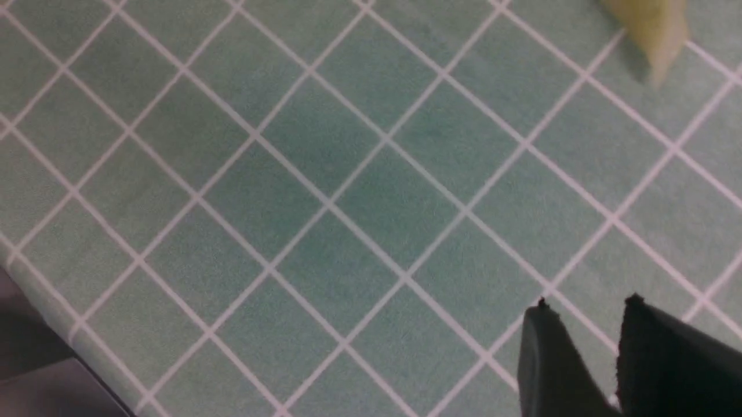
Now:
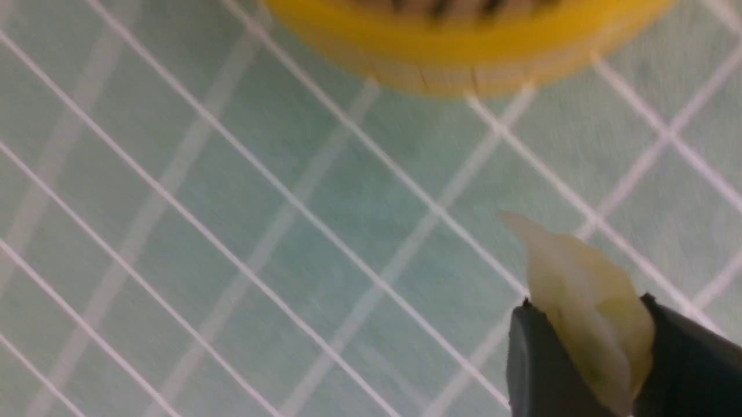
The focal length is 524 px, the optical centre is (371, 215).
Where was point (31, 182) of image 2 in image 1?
out of view
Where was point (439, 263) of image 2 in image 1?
out of view
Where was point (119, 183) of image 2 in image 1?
out of view
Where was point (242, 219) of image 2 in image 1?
out of view
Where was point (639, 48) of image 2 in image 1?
out of view
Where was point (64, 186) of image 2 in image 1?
out of view
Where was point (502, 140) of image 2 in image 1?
out of view
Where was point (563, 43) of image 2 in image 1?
out of view
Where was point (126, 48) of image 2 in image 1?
out of view
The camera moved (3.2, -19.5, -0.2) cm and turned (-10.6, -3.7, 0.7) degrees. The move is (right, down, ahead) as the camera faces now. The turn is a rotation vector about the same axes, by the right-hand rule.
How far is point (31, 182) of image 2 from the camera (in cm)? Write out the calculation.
Same point in image 1: out of view, so can't triangulate
Estimated depth ≈ 24.9 cm
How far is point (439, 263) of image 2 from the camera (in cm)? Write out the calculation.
Same point in image 1: out of view, so can't triangulate
Estimated depth ≈ 22.3 cm
